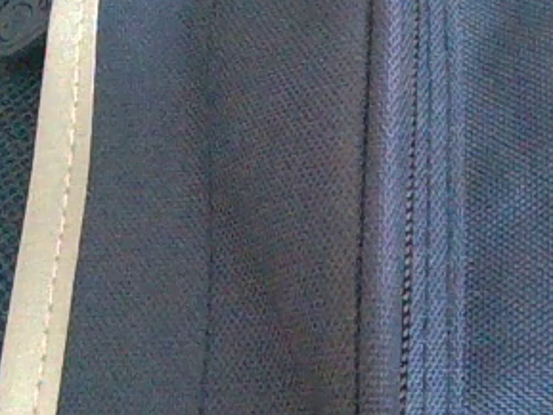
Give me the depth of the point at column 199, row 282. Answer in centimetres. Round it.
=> 12 centimetres
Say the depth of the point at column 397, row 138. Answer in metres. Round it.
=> 0.10 metres
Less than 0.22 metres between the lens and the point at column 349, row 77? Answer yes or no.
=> yes
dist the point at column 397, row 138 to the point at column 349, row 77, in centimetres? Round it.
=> 1 centimetre
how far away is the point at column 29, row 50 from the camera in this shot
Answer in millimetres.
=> 146 millimetres
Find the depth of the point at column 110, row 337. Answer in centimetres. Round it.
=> 12 centimetres
